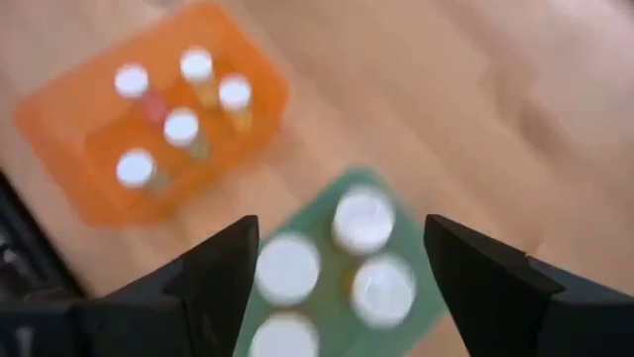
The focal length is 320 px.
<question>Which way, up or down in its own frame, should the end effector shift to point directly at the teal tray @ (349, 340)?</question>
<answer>Down.</answer>
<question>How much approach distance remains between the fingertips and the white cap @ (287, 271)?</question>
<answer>3.6in.</answer>
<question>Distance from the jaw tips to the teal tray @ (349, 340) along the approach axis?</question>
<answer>4.5in.</answer>
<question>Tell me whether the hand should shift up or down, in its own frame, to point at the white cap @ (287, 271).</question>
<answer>Down.</answer>
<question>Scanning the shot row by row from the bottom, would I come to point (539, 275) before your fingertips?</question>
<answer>Yes.</answer>
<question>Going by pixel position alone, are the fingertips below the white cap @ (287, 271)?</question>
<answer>No.</answer>
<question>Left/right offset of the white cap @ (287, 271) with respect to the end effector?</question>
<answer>Left: 1.2in.</answer>
